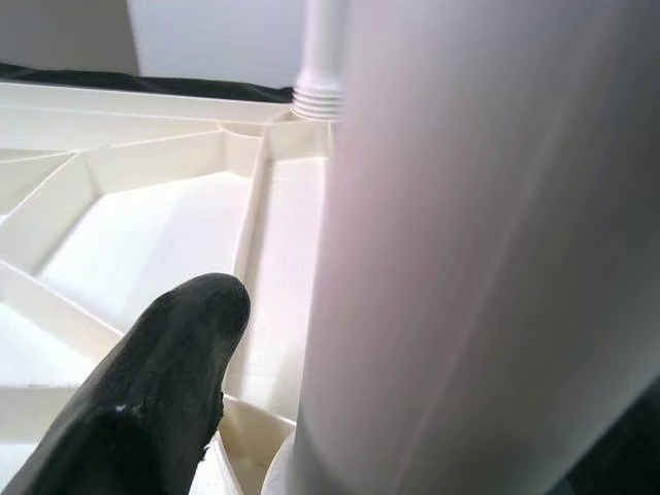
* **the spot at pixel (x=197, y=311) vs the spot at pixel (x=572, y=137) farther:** spot at pixel (x=197, y=311)
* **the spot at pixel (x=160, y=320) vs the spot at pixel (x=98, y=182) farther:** spot at pixel (x=98, y=182)
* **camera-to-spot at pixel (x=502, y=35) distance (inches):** 2.0
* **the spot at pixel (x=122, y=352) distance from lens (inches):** 2.4
